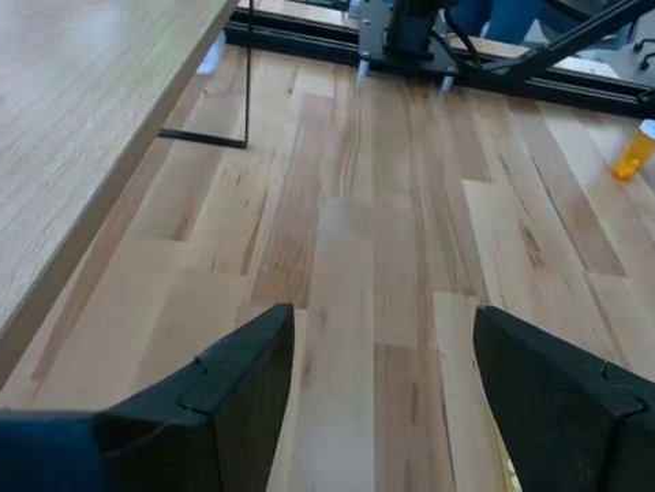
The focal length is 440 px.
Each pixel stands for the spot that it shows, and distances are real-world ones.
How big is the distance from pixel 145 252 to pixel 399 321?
17.8 centimetres

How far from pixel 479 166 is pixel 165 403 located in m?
0.426

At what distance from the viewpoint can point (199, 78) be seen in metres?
0.477

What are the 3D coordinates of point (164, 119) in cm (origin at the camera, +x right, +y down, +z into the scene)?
(-6.5, -5.1, 18.1)

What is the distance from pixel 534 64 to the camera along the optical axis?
535 mm

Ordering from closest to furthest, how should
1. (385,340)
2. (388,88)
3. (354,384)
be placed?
(354,384) → (385,340) → (388,88)

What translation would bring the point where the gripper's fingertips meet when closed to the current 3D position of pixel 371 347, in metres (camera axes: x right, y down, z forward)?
(0.012, 0.044, 0.169)

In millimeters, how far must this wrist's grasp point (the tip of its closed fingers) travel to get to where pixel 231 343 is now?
44

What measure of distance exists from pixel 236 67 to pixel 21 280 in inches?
17.62

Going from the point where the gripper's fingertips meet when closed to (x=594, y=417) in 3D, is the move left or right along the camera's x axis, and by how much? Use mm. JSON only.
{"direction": "right", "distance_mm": 23}

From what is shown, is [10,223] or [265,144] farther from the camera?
[265,144]

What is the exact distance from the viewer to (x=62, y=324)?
0.262 m

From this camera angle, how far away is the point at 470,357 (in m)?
0.281

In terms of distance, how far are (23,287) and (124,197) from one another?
24.9 cm

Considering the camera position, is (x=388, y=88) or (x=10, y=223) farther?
(x=388, y=88)

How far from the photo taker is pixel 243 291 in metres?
0.294

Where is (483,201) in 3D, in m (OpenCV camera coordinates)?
(0.143, -0.041, 0.397)

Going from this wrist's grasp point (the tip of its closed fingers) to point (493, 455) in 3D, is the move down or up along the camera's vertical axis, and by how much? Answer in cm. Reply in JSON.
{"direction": "down", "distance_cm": 9.7}

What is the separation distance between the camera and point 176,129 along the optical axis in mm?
410

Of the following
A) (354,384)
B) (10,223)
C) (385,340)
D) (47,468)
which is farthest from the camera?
(385,340)

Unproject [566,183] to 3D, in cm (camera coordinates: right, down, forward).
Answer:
(24.4, -6.3, 43.6)

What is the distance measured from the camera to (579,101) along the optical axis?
0.561 m

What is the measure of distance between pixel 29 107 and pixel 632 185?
0.523 m

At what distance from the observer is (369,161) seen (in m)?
0.415

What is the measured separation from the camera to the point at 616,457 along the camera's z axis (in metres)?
0.058

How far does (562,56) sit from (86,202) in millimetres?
575

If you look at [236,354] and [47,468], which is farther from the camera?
[236,354]
